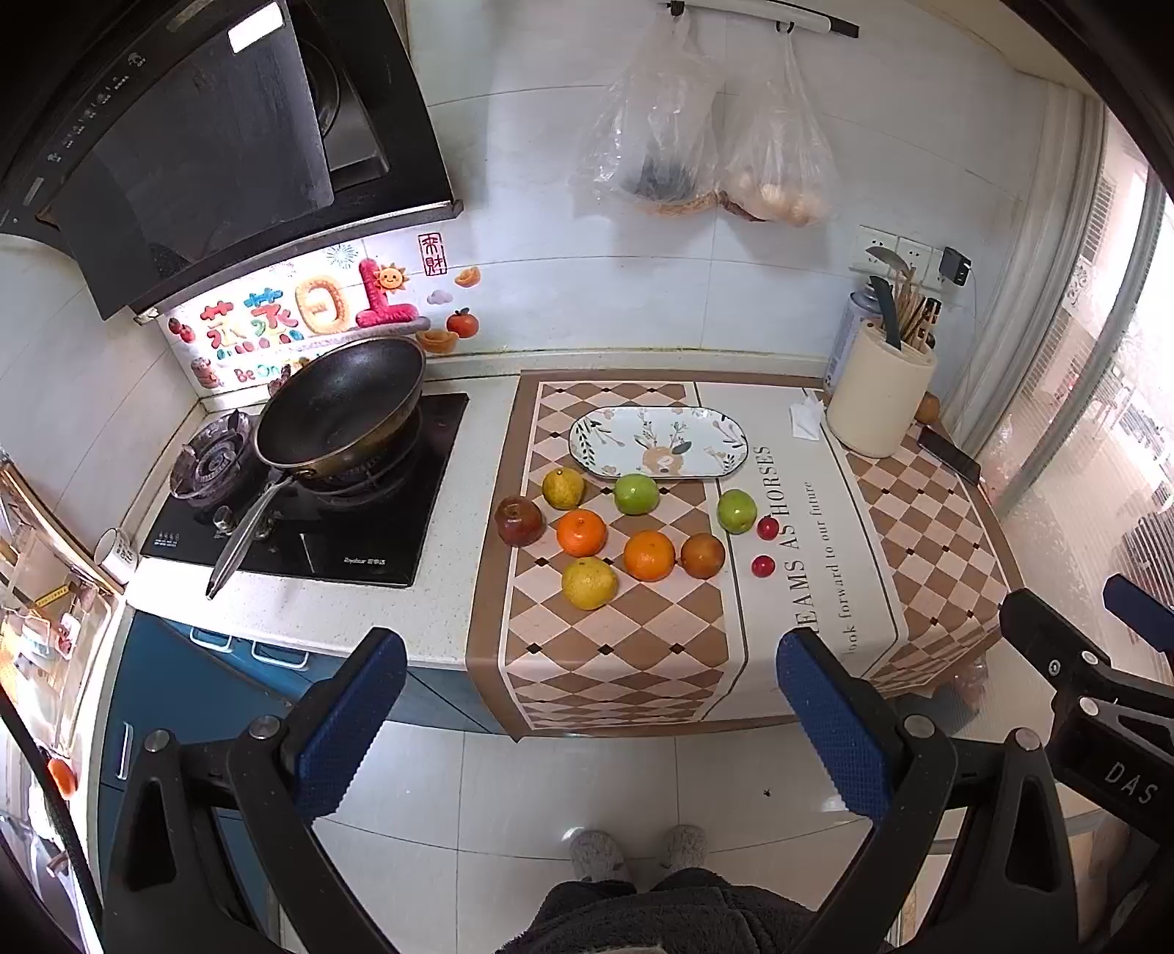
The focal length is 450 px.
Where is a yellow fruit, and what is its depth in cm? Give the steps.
Location: (588, 581)
Opposite edges: (570, 564), (607, 601)
Apparent span = sqrt((607 - 570)^2 + (601 - 564)^2) = 52 px
Real span: about 6.1 cm
Depth = focal length * real span / apparent span = 450 * 6.1 / 52 = 52.8 cm
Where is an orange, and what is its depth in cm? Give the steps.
Location: (650, 555)
Opposite edges: (624, 556), (675, 556)
Apparent span = 675 - 624 = 51 px
Real span: about 6.3 cm
Depth = focal length * real span / apparent span = 450 * 6.3 / 51 = 55.6 cm
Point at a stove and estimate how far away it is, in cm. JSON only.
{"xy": [356, 525], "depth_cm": 62.1}
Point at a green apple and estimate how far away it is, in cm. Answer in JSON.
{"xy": [735, 505], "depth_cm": 57.5}
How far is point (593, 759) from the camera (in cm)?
107.2
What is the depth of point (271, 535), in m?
0.61
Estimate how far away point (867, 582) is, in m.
0.54
